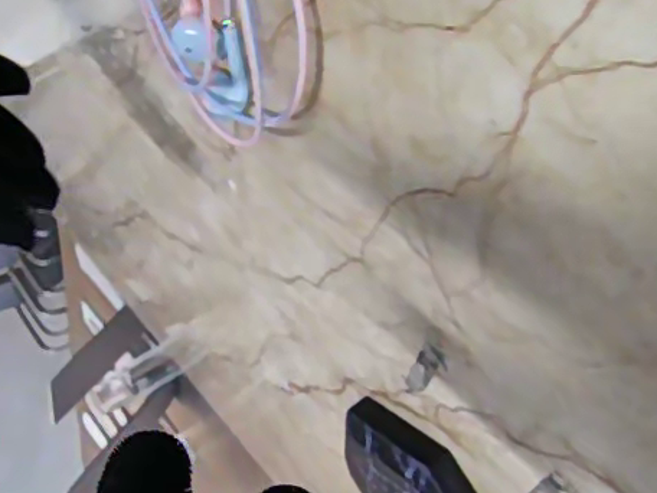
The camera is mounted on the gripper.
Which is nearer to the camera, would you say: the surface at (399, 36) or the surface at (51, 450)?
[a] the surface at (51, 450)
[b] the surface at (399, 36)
b
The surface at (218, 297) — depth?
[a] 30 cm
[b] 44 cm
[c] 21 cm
b
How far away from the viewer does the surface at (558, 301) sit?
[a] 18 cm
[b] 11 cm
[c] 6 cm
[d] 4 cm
a
